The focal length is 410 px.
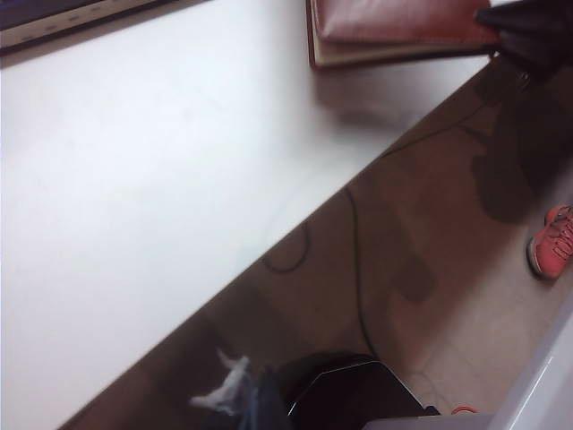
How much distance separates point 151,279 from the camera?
276 mm

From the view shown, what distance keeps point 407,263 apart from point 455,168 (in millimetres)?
412

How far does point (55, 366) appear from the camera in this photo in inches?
9.57

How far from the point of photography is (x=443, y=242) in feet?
4.136

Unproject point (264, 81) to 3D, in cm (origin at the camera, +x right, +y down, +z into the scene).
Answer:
(-2.6, -12.0, 36.3)

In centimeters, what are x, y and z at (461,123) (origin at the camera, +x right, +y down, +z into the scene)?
(60.6, -33.6, 147.7)

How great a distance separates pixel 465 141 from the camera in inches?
56.86

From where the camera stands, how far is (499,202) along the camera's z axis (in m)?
1.377

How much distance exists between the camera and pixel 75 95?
30.8 centimetres

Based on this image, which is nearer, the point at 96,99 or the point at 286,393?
the point at 96,99

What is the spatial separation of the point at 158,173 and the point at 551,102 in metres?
1.822

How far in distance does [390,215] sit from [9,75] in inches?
42.49

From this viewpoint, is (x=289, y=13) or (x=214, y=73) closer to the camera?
(x=214, y=73)

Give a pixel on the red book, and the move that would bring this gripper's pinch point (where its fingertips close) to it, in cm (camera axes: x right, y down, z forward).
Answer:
[395, 23], offset (8.7, -18.7, 22.1)

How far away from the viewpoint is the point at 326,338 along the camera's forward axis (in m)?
1.057

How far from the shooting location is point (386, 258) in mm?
1189

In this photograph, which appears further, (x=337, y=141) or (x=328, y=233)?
(x=328, y=233)

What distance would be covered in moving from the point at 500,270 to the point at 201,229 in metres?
1.218
